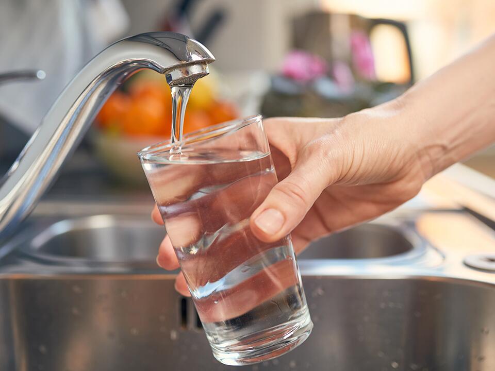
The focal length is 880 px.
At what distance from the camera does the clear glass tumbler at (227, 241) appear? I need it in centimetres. About 49.3 centimetres from the camera.
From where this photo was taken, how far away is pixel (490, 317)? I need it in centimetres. It's roughly 61.0 centimetres from the lens.
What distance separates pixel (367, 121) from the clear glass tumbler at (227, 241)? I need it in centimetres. Around 15.0 centimetres, point to point.
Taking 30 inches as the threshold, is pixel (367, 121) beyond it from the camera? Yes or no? No.
